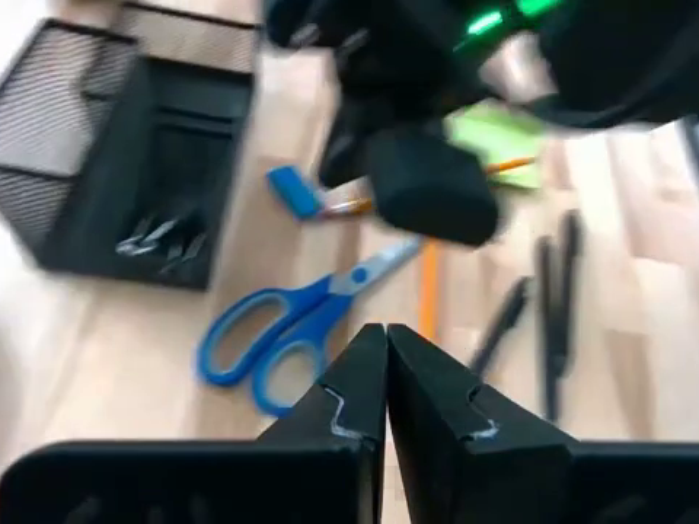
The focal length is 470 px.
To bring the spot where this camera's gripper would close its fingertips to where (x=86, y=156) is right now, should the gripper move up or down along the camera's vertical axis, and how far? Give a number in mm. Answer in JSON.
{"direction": "up", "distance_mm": 71}

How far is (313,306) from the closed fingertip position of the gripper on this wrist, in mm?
190

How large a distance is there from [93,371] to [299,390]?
114mm

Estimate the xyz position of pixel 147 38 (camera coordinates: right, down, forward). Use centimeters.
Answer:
(-15.7, -17.4, 36.7)

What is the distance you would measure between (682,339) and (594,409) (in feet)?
0.330

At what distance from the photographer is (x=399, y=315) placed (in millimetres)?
311

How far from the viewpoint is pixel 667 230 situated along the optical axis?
39.1cm

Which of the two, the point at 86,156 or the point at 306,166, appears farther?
the point at 306,166

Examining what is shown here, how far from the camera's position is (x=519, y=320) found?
1.058 ft

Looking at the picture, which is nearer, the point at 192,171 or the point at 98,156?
the point at 98,156

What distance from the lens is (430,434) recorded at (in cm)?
7.0

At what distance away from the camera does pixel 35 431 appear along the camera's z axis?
0.782 ft

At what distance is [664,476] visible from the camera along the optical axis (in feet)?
0.115

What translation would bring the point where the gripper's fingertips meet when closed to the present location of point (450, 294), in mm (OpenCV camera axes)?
(59, 3, 215)

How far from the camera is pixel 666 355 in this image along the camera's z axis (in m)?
0.328

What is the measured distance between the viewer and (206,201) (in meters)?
0.315

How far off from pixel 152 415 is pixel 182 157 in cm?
17.0

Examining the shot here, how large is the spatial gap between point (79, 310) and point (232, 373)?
9.8 cm

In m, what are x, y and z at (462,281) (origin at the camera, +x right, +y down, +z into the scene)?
(0.079, 0.014, 0.331)

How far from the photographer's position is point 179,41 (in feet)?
1.208

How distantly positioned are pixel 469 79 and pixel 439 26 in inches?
1.05

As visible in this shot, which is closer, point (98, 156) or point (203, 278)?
point (98, 156)

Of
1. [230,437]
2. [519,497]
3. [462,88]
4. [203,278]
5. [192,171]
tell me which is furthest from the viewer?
[192,171]

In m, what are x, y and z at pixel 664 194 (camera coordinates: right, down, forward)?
(0.278, -0.060, 0.412)

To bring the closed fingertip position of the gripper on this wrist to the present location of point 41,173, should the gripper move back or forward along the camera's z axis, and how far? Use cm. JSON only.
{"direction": "forward", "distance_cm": 10.1}

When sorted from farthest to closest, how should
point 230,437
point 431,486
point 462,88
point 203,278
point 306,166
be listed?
1. point 306,166
2. point 203,278
3. point 230,437
4. point 462,88
5. point 431,486

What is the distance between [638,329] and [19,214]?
39.3 centimetres
